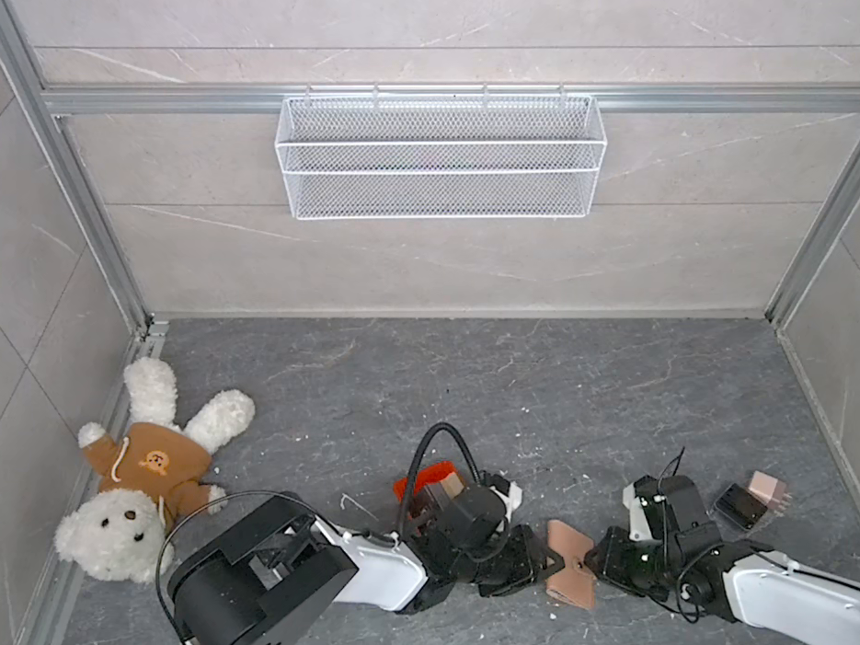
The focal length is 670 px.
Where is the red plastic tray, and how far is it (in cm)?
(430, 476), 97.9 cm
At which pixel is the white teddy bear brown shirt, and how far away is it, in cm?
(164, 480), 93.1 cm
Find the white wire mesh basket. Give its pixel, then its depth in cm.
(556, 178), 100.5 cm
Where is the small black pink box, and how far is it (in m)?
(743, 506), 0.960 m
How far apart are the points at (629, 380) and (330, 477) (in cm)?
52.7
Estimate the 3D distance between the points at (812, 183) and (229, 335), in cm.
100.8
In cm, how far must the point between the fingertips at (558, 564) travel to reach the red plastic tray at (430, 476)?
21.8
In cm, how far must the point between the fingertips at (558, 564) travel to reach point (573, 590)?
4.1
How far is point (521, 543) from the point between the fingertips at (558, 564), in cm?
10.6
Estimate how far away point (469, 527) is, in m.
0.73
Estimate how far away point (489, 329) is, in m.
1.22
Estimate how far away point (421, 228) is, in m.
1.13
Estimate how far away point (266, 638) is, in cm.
48.5
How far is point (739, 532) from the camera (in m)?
0.95
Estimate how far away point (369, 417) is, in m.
1.09
